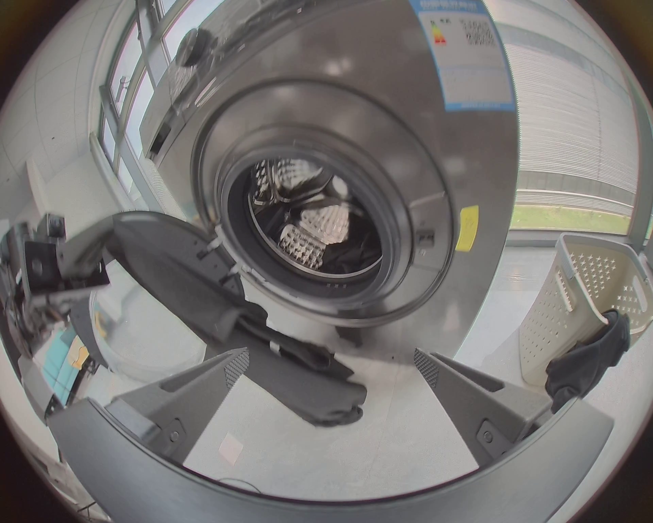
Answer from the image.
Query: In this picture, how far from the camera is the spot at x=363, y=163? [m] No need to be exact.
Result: 0.16m
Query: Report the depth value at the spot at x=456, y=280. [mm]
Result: 207mm
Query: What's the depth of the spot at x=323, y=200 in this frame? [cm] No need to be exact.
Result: 53cm
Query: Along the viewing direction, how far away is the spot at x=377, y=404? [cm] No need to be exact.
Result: 41cm
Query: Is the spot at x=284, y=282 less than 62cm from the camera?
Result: yes
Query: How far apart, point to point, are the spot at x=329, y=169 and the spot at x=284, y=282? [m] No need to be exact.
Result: 0.29m
